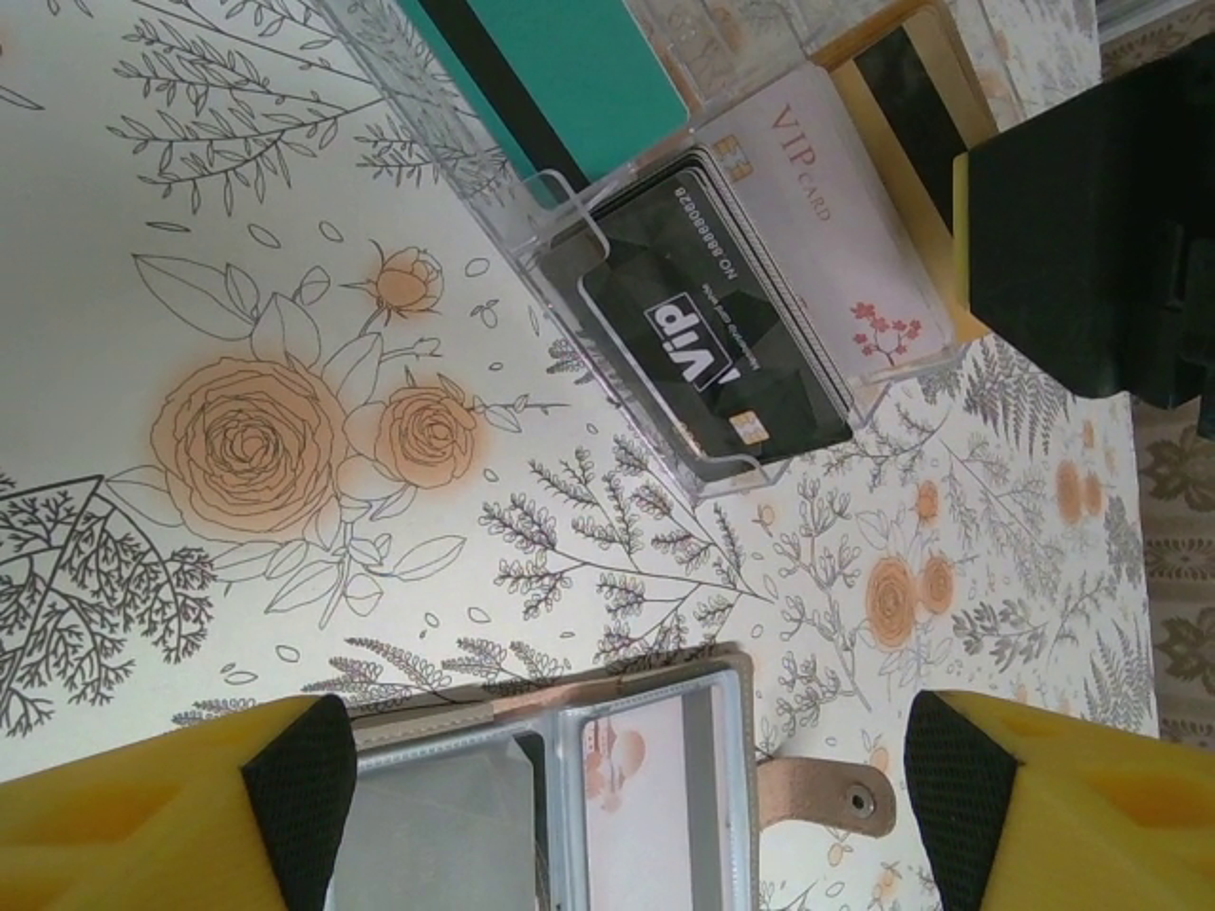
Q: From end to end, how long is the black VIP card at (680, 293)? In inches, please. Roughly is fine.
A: 4 in or so.
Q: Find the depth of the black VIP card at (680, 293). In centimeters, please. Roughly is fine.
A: 20 cm, roughly.
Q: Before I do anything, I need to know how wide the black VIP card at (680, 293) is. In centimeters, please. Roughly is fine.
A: Best guess: 5 cm.
